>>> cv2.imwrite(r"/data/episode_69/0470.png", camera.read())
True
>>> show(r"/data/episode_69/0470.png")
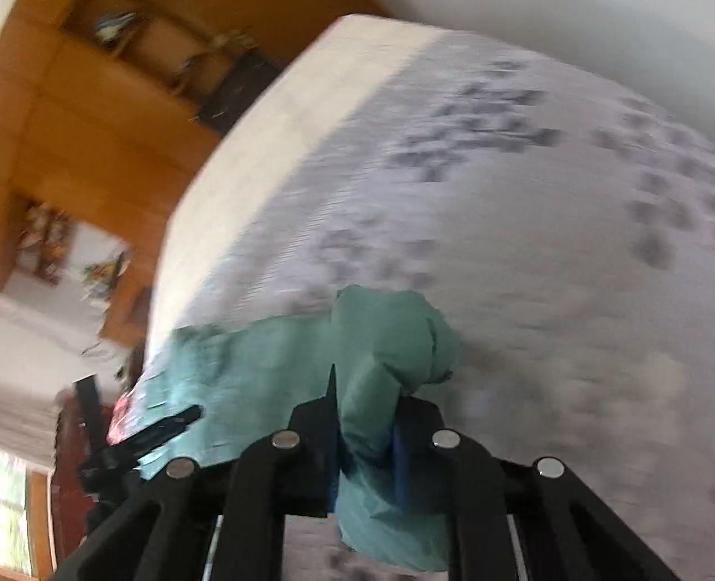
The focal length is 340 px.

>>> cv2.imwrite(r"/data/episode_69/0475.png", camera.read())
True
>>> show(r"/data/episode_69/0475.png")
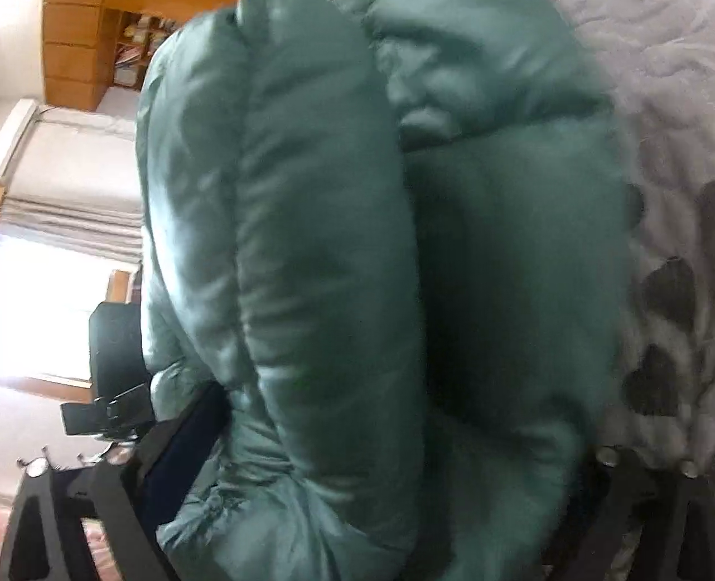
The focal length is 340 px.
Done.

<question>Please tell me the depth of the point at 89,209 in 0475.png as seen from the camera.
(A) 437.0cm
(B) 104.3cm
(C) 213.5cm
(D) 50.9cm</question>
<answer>C</answer>
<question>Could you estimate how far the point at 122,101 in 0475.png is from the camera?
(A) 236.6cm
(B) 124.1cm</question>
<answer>A</answer>
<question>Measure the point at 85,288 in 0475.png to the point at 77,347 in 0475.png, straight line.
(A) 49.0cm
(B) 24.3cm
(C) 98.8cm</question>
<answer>A</answer>
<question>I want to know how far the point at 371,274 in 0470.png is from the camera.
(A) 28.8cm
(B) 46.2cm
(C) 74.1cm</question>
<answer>A</answer>
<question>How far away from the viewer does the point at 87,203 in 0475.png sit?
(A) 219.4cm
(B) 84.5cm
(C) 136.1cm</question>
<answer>A</answer>
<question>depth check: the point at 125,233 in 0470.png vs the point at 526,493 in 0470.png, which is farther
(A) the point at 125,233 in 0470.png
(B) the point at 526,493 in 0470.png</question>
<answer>A</answer>
